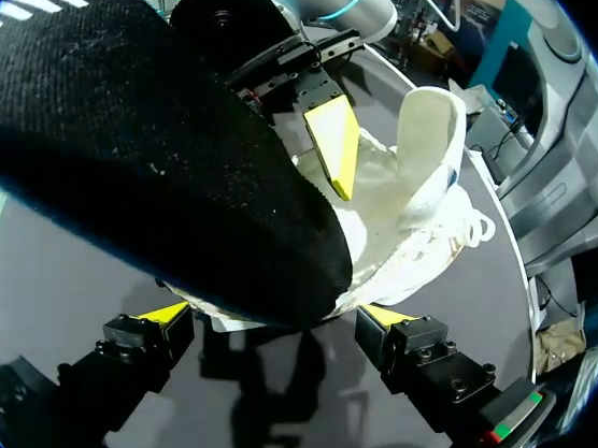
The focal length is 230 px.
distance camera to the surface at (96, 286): 15.4 centimetres
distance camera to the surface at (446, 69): 229.3 centimetres
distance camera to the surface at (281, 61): 10.8 centimetres
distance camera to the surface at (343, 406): 14.5 centimetres
